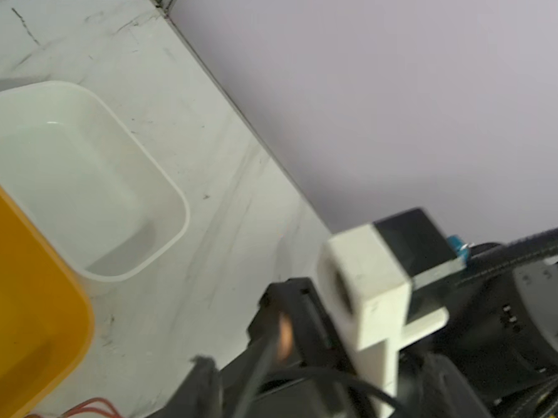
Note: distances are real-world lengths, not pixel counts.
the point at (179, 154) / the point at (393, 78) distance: 39 cm
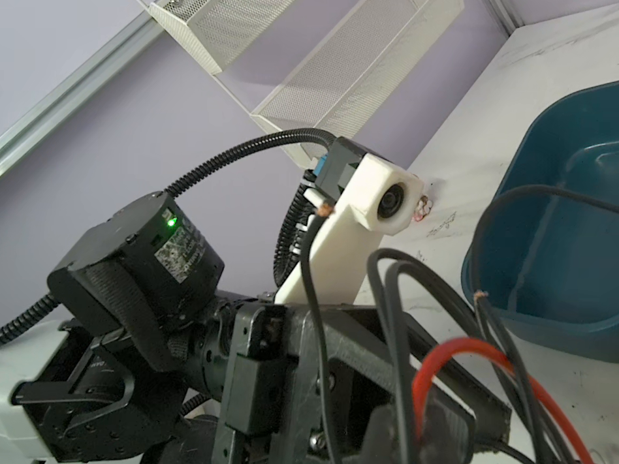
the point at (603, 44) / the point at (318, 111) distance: 41 cm
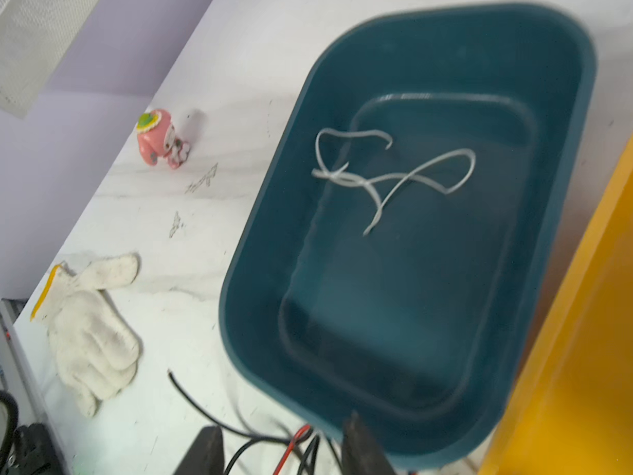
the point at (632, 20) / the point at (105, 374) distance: 48 cm
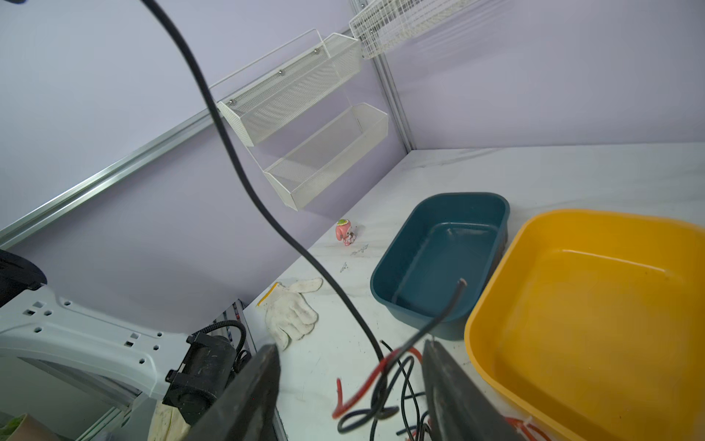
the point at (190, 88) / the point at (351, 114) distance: 40 cm
